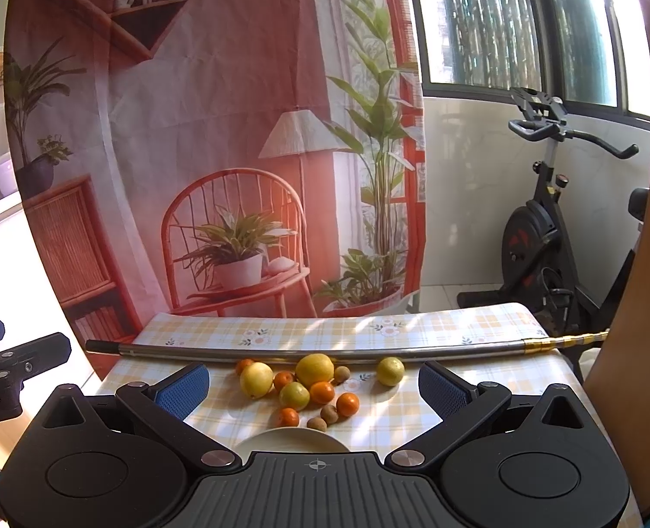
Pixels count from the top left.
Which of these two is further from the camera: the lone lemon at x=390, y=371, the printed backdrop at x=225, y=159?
the printed backdrop

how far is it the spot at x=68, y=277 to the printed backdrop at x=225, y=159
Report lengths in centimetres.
50.5 centimetres

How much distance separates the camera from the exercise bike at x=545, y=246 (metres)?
1.017 metres

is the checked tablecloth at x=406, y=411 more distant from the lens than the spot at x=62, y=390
yes

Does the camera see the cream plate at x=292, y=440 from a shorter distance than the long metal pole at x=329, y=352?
yes

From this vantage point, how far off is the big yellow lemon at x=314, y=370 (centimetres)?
49.8 centimetres

